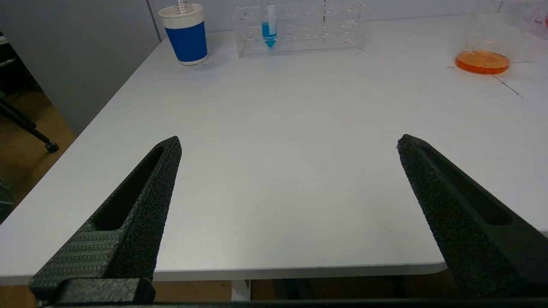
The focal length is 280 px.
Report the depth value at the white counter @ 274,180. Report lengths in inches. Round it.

about 11 inches

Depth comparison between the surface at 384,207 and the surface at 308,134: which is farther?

the surface at 308,134

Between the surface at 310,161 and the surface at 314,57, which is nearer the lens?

the surface at 310,161

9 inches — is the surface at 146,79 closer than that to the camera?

no

